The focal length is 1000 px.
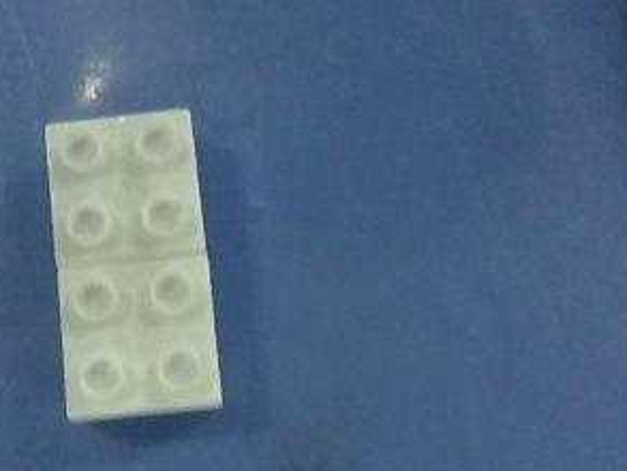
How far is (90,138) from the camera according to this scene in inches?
8.31

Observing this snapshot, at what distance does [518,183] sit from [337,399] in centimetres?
6.6

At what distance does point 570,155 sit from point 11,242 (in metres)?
0.13

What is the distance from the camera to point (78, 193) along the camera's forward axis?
209mm

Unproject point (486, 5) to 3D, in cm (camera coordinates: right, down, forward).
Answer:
(4.2, -5.6, 24.5)

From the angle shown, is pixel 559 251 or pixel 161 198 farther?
pixel 559 251

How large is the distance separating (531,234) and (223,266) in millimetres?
71

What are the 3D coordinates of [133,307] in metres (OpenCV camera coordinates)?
(-0.037, 0.015, 0.205)

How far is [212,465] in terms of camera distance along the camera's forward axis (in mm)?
220

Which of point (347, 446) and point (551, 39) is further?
point (551, 39)

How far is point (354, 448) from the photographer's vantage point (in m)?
0.22

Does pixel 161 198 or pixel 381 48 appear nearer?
pixel 161 198

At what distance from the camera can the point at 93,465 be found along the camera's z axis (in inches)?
8.56

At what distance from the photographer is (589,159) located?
0.24m

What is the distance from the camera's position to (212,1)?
24.1cm

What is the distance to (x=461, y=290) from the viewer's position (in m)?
0.23

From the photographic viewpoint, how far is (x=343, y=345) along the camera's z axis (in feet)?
0.74

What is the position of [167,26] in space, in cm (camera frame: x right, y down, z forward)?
(-3.5, -5.1, 23.8)

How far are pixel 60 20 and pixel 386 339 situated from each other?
0.357 feet

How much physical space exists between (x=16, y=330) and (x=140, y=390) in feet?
0.13

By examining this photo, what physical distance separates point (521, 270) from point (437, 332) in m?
0.02
